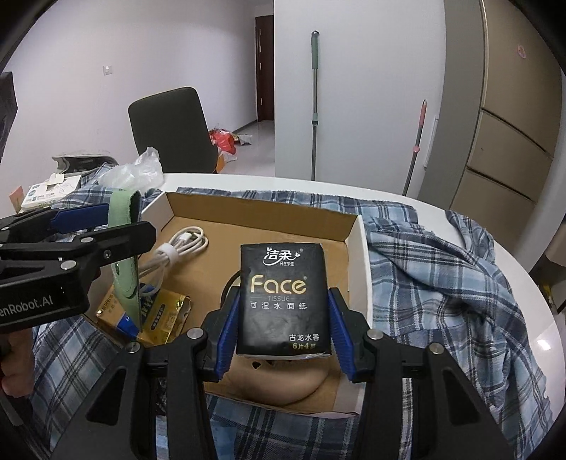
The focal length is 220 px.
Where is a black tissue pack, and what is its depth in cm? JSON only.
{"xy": [282, 299], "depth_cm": 10.7}
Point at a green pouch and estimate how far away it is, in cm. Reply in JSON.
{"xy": [125, 279], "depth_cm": 11.5}
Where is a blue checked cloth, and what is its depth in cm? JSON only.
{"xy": [435, 269], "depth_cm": 17.9}
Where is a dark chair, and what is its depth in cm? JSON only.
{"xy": [170, 127], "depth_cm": 80.9}
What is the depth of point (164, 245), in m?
0.193
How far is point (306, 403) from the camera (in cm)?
11.8
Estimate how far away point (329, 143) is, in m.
1.175
